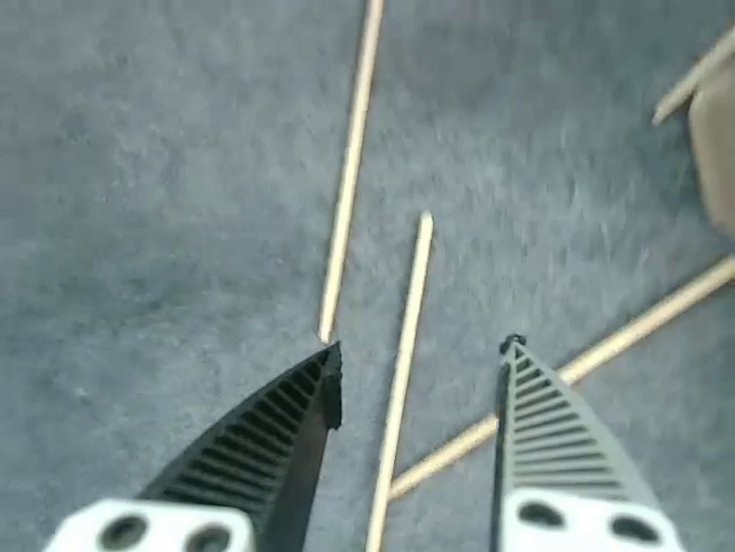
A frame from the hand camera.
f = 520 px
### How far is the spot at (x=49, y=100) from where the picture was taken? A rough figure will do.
Close to 30cm.

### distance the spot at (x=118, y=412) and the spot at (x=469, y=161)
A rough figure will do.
Somewhere around 22cm.

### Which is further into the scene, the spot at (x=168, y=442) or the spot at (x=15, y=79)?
The spot at (x=15, y=79) is deeper.

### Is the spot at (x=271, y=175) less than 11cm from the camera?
no

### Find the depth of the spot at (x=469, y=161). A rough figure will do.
It's about 25cm away.

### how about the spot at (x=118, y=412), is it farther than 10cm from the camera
yes

